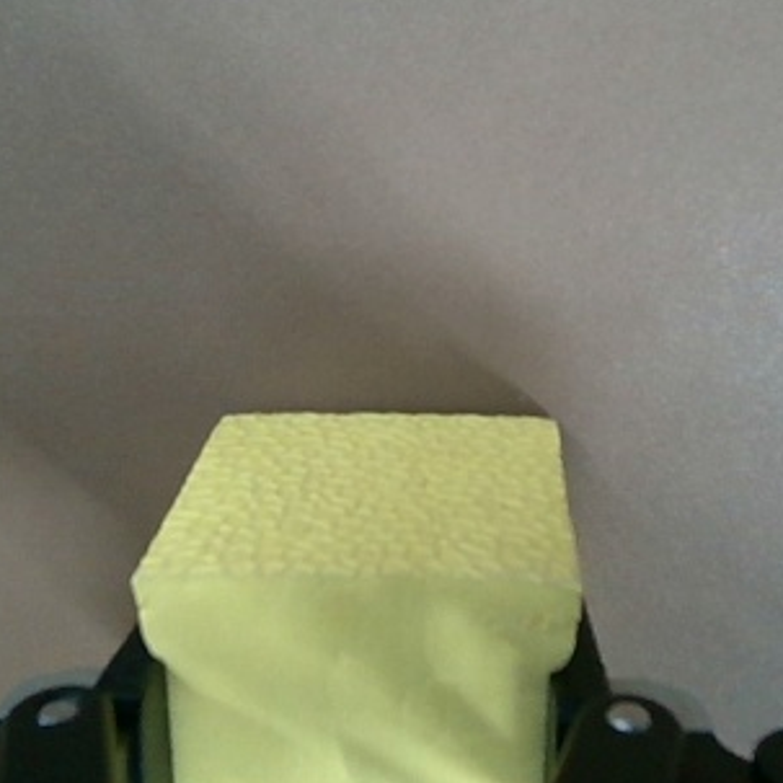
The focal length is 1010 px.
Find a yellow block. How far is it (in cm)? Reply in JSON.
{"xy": [360, 582], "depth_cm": 12.2}
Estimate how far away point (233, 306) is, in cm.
17.9
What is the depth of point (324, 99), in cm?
17.2
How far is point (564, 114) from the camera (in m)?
0.17
